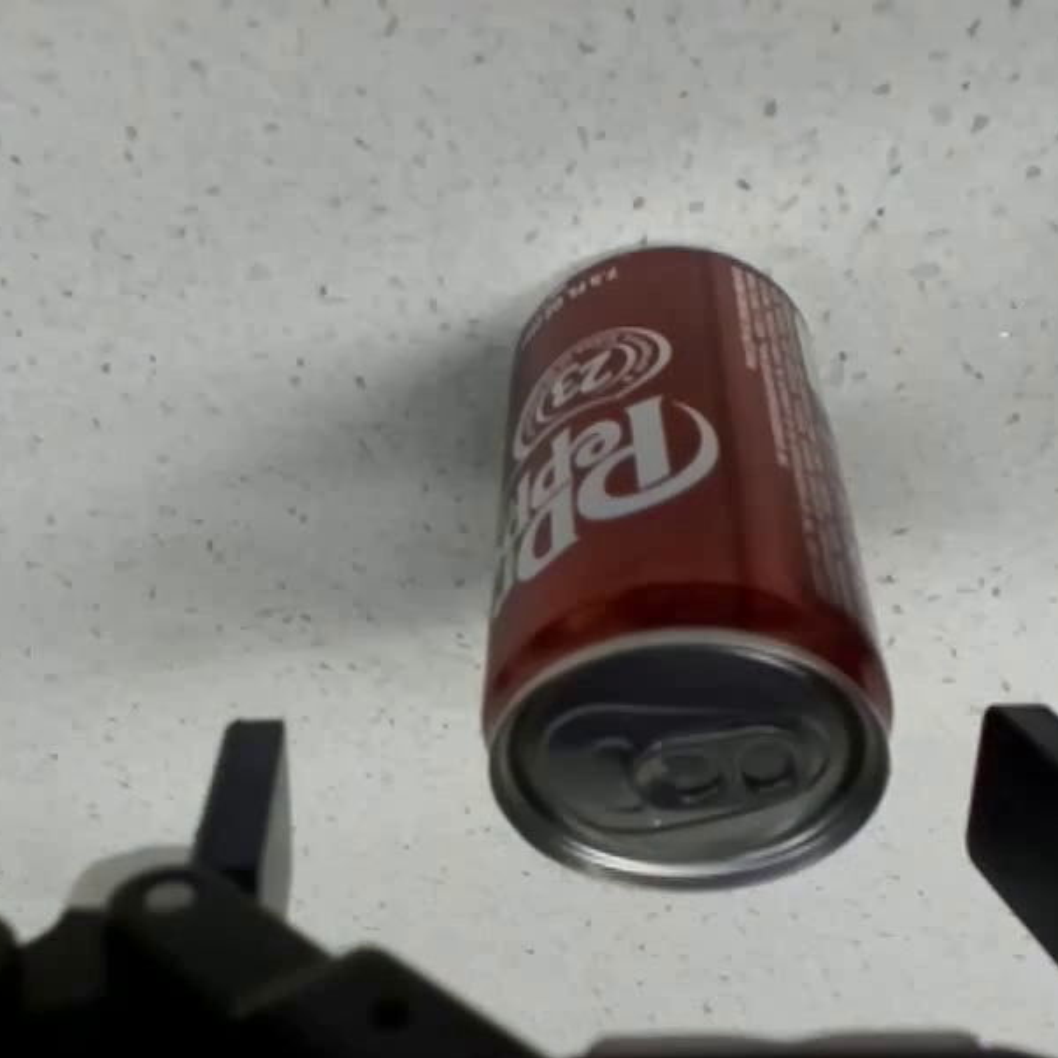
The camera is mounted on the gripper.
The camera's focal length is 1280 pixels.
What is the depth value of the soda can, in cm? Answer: 17.2 cm
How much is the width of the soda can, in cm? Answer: 5.1 cm
